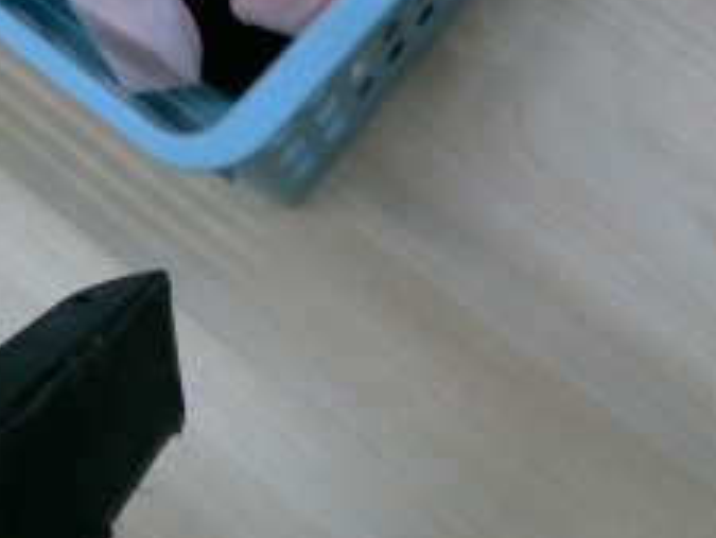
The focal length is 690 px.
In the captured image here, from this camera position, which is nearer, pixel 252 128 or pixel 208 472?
pixel 252 128

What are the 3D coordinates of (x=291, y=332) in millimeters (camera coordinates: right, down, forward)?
(-20, 20, 226)

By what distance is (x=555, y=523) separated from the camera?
20.5 cm

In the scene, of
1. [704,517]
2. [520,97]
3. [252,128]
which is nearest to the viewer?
[252,128]

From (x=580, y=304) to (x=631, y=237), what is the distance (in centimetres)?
2.7

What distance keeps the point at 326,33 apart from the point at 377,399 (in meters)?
0.12

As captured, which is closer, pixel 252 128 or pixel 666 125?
pixel 252 128

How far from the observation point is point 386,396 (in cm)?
21.8

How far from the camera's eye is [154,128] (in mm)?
152

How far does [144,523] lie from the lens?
225 millimetres

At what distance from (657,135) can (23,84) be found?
217mm

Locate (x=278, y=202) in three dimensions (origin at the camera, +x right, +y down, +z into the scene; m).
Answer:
(-0.024, -0.021, 0.220)

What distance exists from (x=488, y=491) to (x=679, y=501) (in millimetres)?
58

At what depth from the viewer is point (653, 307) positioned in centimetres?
20.8

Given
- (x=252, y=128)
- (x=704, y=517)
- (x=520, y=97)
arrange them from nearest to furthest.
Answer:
1. (x=252, y=128)
2. (x=704, y=517)
3. (x=520, y=97)

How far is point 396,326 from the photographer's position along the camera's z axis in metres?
0.22

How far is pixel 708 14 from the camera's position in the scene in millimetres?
218

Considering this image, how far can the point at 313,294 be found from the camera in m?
0.23

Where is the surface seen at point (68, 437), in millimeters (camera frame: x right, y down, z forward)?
(-27, 16, 70)

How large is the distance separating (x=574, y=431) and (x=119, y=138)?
0.584 ft

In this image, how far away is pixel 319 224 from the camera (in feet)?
0.75

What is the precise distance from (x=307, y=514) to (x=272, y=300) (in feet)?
0.22

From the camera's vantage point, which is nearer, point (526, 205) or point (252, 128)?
point (252, 128)
